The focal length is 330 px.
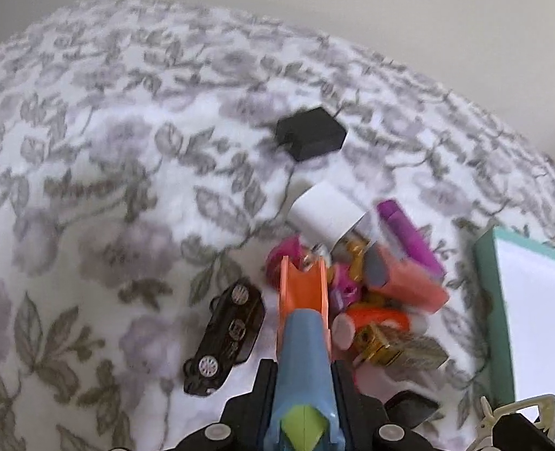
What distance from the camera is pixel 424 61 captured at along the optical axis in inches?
18.46

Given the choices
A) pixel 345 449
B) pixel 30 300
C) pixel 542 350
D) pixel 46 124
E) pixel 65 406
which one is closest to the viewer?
pixel 345 449

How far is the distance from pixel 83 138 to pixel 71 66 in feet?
0.58

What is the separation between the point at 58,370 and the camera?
0.527 ft

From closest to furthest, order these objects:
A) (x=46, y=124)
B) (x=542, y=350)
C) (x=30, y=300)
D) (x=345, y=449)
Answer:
1. (x=345, y=449)
2. (x=30, y=300)
3. (x=542, y=350)
4. (x=46, y=124)

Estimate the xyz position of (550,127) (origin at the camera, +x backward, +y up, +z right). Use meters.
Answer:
(-0.447, 0.211, 0.495)

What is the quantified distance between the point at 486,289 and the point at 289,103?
26.5 cm

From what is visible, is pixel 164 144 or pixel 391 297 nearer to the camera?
pixel 391 297

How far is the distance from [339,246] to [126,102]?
0.26m

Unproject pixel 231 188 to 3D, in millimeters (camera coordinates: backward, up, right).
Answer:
(-262, 29, -36)

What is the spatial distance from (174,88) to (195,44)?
0.399 feet

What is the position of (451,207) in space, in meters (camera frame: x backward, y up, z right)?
(-0.302, 0.023, 0.173)

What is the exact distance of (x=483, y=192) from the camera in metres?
0.33

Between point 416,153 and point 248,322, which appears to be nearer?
point 248,322

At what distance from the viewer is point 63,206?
0.744 feet

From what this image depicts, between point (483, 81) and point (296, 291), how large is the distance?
541mm

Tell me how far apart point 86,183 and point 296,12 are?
0.44m

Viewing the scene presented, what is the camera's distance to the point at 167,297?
20.2 cm

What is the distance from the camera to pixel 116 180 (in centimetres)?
24.8

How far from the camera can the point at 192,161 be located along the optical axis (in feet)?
0.89

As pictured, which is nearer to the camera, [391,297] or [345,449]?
[345,449]

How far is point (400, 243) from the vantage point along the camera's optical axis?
0.26 m

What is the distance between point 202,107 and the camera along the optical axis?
0.31 meters
